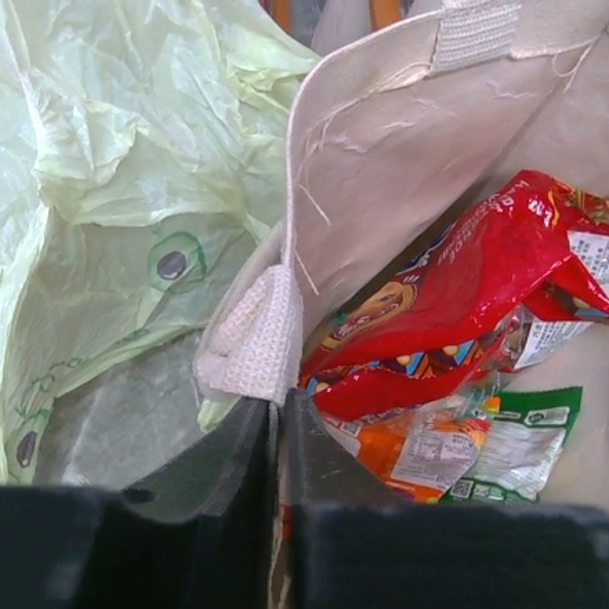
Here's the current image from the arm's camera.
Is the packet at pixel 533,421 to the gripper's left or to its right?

Confirmed: right.

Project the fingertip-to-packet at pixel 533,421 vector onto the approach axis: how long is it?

Roughly 106 millimetres.

